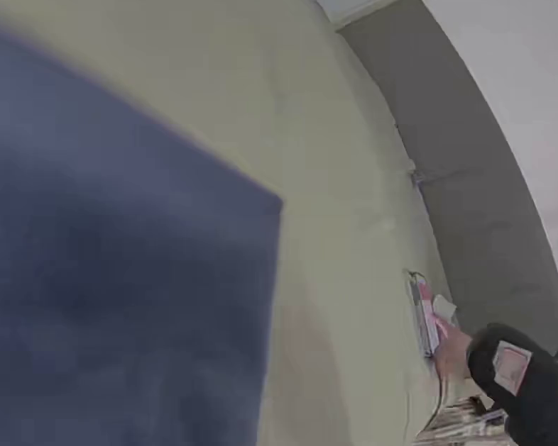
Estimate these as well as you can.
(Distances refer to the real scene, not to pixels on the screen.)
The distance separating the spot at pixel column 145, row 17 and the spot at pixel column 384, row 61 is roughly 107.0 cm.
The Euclidean distance from the spot at pixel column 446, row 27 to the spot at pixel column 161, row 269 measures 167.1 cm.
The estimated depth of the spot at pixel column 446, row 27 from the camera is 142.9 cm.
From the viewpoint of this photo, the spot at pixel column 384, row 61 is 114.6 cm away.
The vector from the spot at pixel column 319, row 291 to the spot at pixel column 277, row 105 has a length of 17.0 cm.
Seen from the camera, the spot at pixel column 145, row 17 lies at a depth of 21.9 cm.
From the lens, the spot at pixel column 161, row 269 is about 15.4 cm away.
Comparing how far the spot at pixel column 277, row 105 and the spot at pixel column 319, row 291 are from the camera, the nearer is the spot at pixel column 319, row 291.
